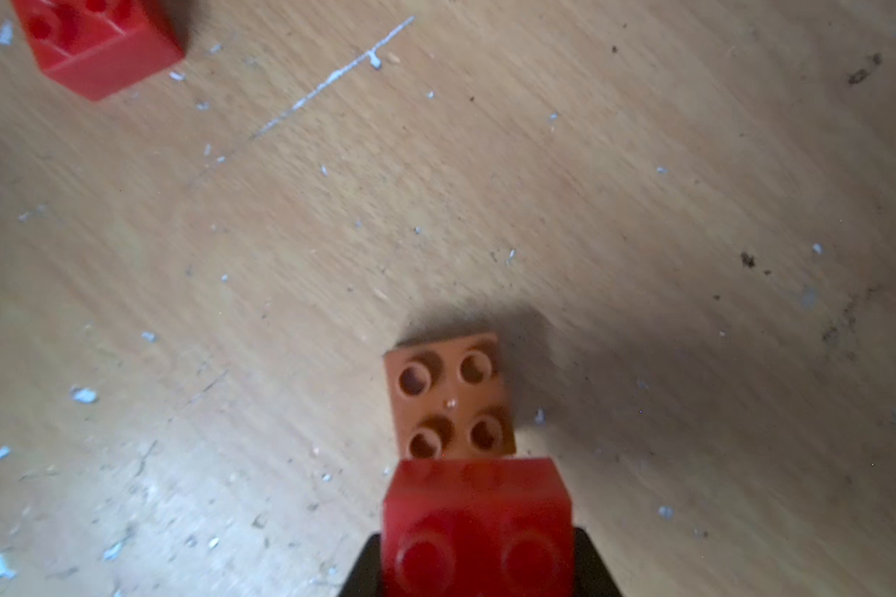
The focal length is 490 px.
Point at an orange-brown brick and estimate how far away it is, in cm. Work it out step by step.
Position in the image: (450, 396)
Edges: (392, 411), (509, 391)
Apparent size = √((509 - 392)² + (411 - 391)²) = 119 px
Real size ≈ 3.2 cm
Distance = focal length · real size / apparent size = 490 · 3.2 / 119 = 13.2 cm
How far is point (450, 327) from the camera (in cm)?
15.1
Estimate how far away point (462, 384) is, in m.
0.129
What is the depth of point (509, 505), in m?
0.079
